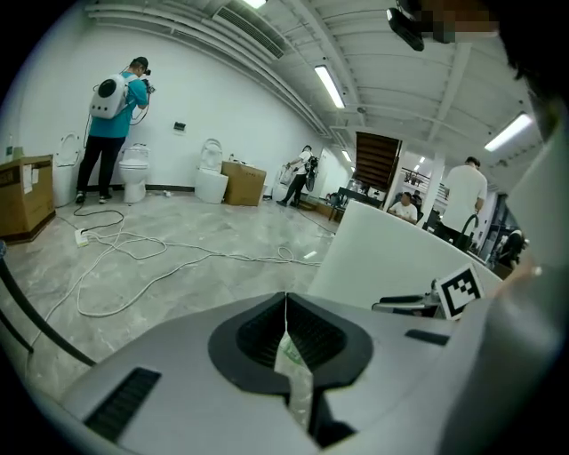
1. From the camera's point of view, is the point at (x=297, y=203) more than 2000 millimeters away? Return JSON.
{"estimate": true}
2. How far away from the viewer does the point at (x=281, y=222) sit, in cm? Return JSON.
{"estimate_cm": 196.4}
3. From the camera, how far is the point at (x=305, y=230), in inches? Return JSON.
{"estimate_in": 76.6}
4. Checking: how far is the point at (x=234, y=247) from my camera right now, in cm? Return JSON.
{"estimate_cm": 99.5}
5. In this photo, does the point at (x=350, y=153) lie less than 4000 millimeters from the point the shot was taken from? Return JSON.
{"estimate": false}
